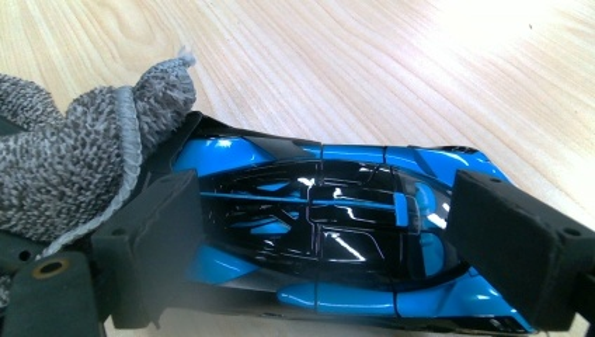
the blue toy car at <330, 238> depth (from camera) ... 3.7 inches.
pixel <310, 228> depth value ... 3.7 inches.
d(pixel <310, 228>, the blue toy car at <330, 238>) ... 0.3 inches.
range to pixel <545, 160> ... 5.8 inches.
less depth (pixel <465, 233> vs pixel <212, 164>) ... Pixel <465, 233>.
pixel <399, 153> to pixel <431, 319> depth separation ... 1.1 inches.
pixel <225, 198> depth value ... 4.0 inches.
